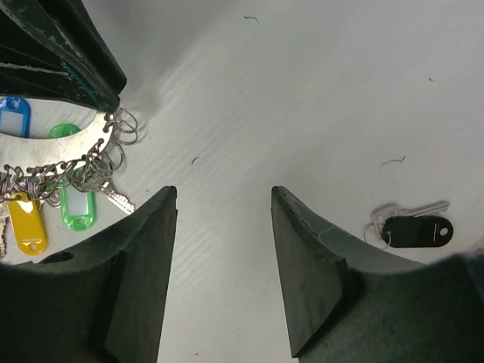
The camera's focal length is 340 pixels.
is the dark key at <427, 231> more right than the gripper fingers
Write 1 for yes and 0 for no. 1
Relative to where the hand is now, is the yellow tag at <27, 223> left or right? Left
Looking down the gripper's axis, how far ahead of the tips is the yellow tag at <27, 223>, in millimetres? 34 mm
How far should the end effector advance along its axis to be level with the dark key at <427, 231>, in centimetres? 2.3 cm
